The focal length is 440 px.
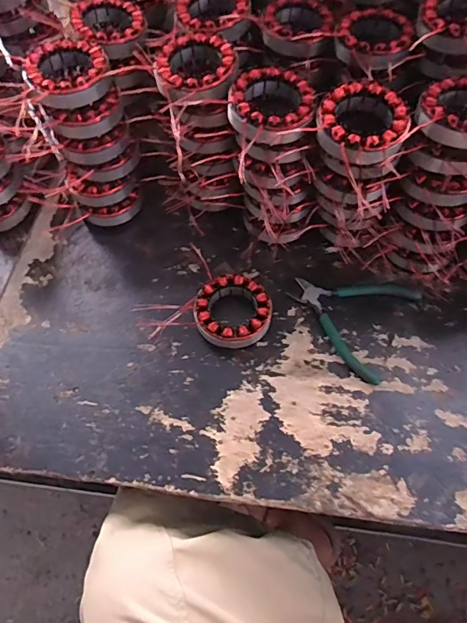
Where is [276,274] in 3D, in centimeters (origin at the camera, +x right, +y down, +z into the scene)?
(5.4, -4.7, 54.9)

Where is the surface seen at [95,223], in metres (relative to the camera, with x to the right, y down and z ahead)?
(-0.187, -0.119, 0.592)

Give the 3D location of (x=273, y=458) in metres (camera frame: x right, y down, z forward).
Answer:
(0.040, 0.148, 0.441)

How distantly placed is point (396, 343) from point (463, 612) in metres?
0.658

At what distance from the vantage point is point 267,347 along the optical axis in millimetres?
505

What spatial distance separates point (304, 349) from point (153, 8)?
494 mm

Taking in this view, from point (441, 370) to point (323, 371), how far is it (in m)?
0.129

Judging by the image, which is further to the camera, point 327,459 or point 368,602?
point 368,602

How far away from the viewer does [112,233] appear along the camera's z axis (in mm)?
596

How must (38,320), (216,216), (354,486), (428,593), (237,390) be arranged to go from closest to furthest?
(354,486)
(237,390)
(38,320)
(216,216)
(428,593)

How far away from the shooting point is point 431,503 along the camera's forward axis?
41.4 centimetres

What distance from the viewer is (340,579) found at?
2.812ft

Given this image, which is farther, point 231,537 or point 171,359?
point 171,359

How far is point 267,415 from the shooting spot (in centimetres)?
46.4

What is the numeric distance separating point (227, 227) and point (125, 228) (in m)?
0.140

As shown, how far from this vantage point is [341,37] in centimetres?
49.2

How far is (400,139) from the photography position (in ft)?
1.366

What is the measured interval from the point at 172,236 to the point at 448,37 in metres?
0.378

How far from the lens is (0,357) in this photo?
0.507 m

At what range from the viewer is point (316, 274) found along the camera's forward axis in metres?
0.547

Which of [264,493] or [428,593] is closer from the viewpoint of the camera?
[264,493]

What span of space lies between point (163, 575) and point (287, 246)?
1.298ft

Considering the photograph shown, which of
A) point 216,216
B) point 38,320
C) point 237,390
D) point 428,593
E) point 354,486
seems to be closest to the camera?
point 354,486
